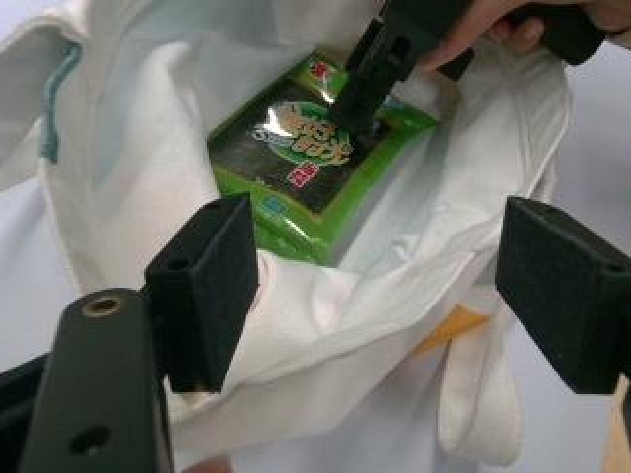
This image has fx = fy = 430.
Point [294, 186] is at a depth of 9 inches.
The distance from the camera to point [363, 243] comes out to 10 inches.
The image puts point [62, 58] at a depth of 6 inches.
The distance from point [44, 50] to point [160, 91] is 2 inches.
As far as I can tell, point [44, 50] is 5 inches from the camera.
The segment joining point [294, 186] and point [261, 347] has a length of 4 inches.
